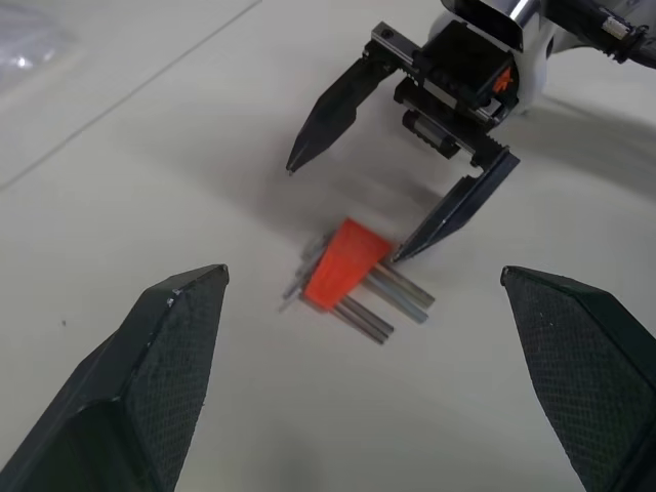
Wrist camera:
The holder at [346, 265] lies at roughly 197 millimetres from the camera.
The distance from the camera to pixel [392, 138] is 250 millimetres.
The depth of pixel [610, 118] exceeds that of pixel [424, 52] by 103 millimetres.
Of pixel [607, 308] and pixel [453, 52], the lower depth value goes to pixel [607, 308].
